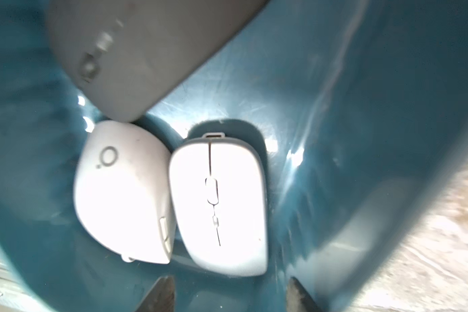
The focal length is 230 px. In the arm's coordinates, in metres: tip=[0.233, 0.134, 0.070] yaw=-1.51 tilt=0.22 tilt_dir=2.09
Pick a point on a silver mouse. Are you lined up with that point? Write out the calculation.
Silver mouse: pixel (220, 203)
Where the gripper would land: (245, 214)
Gap right in the image ≈ -0.015 m
Gap up in the image ≈ 0.007 m
Image right, in the arm's axes = (cos(yaw), sin(yaw)) = (cos(-1.51), sin(-1.51)) = (0.061, -0.998)
Image up, in the arm's axes = (-sin(yaw), cos(yaw)) = (0.998, 0.061)
Move = gap right · image right + gap up · image up = -0.015 · (0.061, -0.998) + 0.007 · (0.998, 0.061) = (0.006, 0.015) m
Target = tip + move = (0.233, 0.134) + (0.006, 0.015) = (0.239, 0.149) m
Length of the move = √(0.006² + 0.015²) = 0.016 m
Lined up (within 0.02 m)? 0.016 < 0.02, so yes
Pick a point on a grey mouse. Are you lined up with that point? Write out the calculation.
Grey mouse: pixel (155, 25)
Where the gripper would land: (245, 214)
Gap right in the image ≈ -0.039 m
Gap up in the image ≈ 0.089 m
Image right, in the arm's axes = (cos(yaw), sin(yaw)) = (cos(-1.51), sin(-1.51)) = (0.061, -0.998)
Image up, in the arm's axes = (-sin(yaw), cos(yaw)) = (0.998, 0.061)
Move = gap right · image right + gap up · image up = -0.039 · (0.061, -0.998) + 0.089 · (0.998, 0.061) = (0.086, 0.044) m
Target = tip + move = (0.233, 0.134) + (0.086, 0.044) = (0.319, 0.178) m
Length of the move = √(0.086² + 0.044²) = 0.097 m
Lined up (within 0.02 m)? 0.097 ≥ 0.02, so no
